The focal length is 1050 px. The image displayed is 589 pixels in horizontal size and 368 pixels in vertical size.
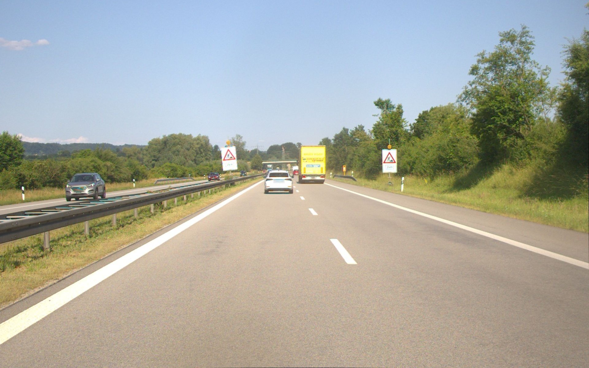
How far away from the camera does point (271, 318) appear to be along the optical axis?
10.7 meters

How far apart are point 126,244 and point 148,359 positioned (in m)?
12.0

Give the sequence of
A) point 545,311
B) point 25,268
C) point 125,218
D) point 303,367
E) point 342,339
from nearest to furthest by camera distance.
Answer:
point 303,367, point 342,339, point 545,311, point 25,268, point 125,218

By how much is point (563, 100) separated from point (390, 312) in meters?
42.7

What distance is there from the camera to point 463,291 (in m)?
13.0

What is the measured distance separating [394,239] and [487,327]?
12.1m

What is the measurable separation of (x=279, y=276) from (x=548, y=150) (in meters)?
39.8

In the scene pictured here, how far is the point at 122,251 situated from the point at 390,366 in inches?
452

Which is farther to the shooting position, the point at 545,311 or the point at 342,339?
the point at 545,311

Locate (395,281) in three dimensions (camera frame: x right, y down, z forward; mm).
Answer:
(1371, 1342, 14008)

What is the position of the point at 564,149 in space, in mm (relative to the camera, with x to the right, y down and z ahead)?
(12424, -1402, 48066)

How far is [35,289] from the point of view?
42.7 feet

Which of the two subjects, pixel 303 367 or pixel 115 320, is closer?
pixel 303 367

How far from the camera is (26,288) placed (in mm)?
12950

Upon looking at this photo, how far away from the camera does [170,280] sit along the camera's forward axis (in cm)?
1409

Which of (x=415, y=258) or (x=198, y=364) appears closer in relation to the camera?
(x=198, y=364)

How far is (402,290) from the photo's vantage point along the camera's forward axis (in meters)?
13.0

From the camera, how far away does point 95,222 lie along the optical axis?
2341 cm

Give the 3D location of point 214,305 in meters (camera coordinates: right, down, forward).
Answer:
(-0.86, 1.37, 11.56)

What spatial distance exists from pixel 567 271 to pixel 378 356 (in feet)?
25.2

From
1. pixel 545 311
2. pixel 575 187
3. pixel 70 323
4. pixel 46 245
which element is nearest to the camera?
pixel 70 323

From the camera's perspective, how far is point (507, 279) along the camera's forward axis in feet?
47.4

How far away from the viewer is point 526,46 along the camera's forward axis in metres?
56.9
